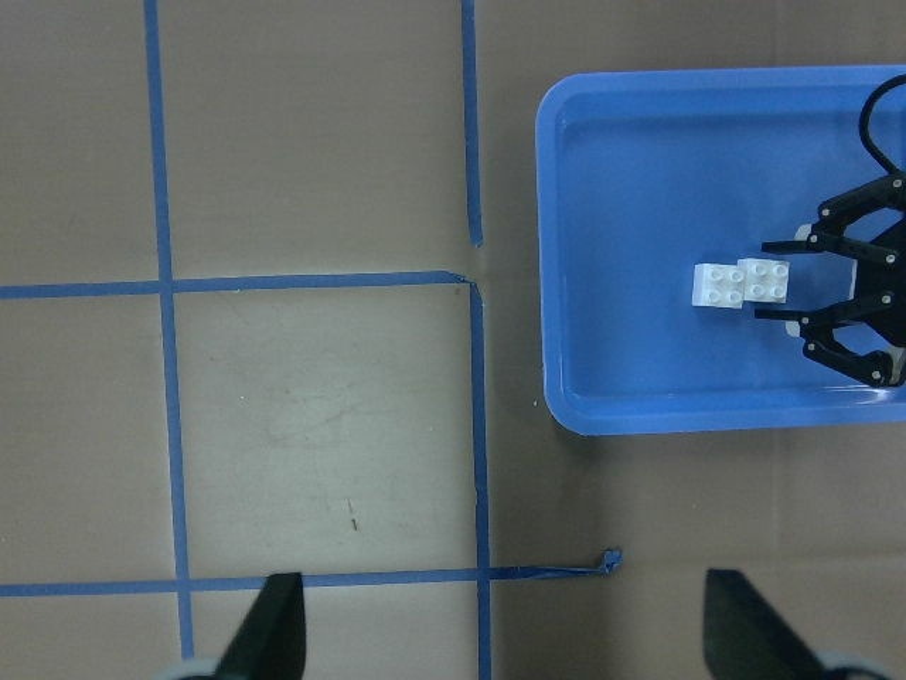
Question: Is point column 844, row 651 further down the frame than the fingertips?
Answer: Yes.

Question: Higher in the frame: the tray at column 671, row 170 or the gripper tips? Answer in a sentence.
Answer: The tray at column 671, row 170 is higher in the frame.

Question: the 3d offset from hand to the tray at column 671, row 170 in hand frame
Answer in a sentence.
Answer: In the end effector's own frame, reaching the tray at column 671, row 170 takes a move of 155 millimeters right, 153 millimeters up and 367 millimeters forward.

